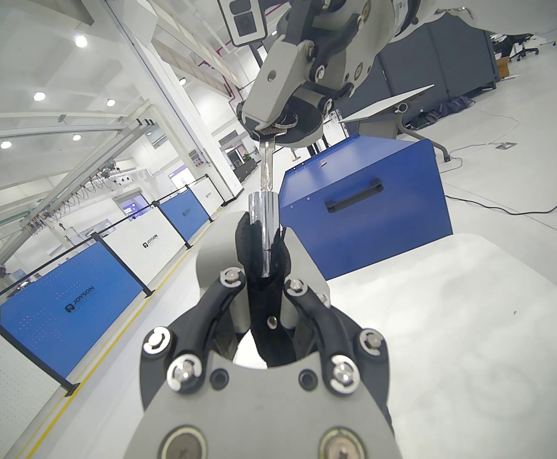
Q: Is the camera more than 0.2m away from the point at (283, 237)? Reply YES or NO.
A: NO.
Q: Is the camera more than 0.1m away from the point at (248, 391)? Reply YES or NO.
A: NO.
Q: Is the camera more than 1.9m away from the point at (146, 25)? Reply YES or NO.
A: YES.
Q: Is the camera more than 0.18m away from the point at (480, 267)? Reply YES or NO.
A: YES.
Q: Is the camera more than 8.7m away from the point at (144, 78)? Reply YES or NO.
A: NO.
Q: Is the camera more than 5m away from the point at (416, 114)? Reply YES or NO.
A: NO.
Q: What's the depth to the point at (55, 281)? Reply in plain English.
A: I'd say 2.17m.
